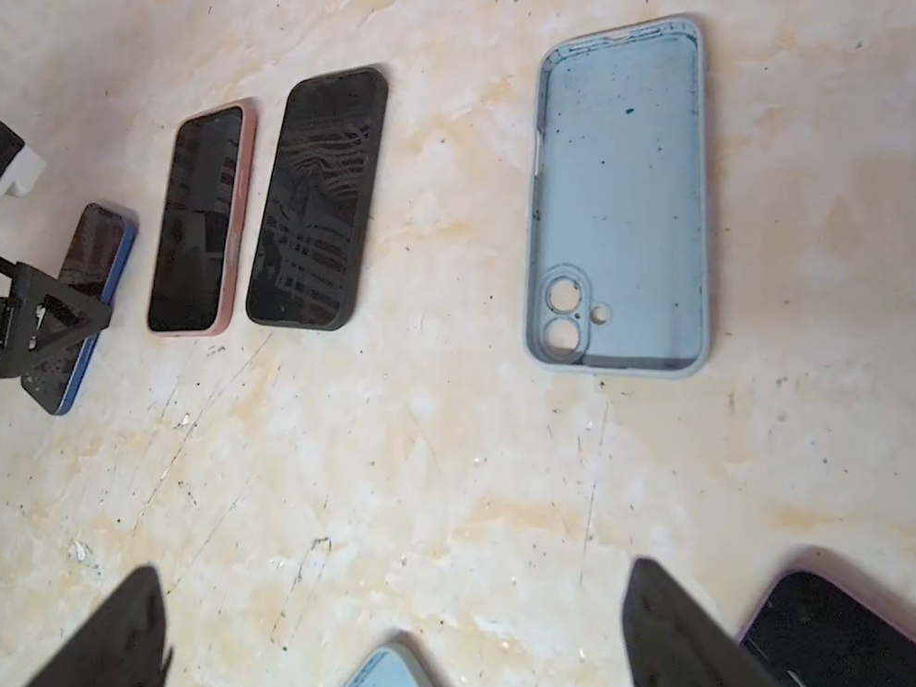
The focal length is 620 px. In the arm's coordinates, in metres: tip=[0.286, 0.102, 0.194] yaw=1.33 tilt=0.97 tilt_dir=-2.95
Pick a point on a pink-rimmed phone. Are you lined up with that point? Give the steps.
Pink-rimmed phone: pixel (214, 140)
Spot straight below the gripper: (627, 550)
Gap right in the picture ≈ -0.235 m
Gap up in the picture ≈ 0.238 m
Picture right, in the arm's axes = (cos(yaw), sin(yaw)) = (cos(1.33), sin(1.33)) = (0.238, 0.971)
Picture up, in the arm's axes = (-sin(yaw), cos(yaw)) = (-0.971, 0.238)
Move = gap right × picture right + gap up × picture up = -0.235 × (0.238, 0.971) + 0.238 × (-0.971, 0.238) = (-0.287, -0.172) m
Goal = tip + move = (0.286, 0.102) + (-0.287, -0.172) = (-0.001, -0.070) m
Length of the move = √((-0.287)² + (-0.172)²) = 0.335 m
Lined up (within 0.02 m)? 0.335 ≥ 0.02, so no
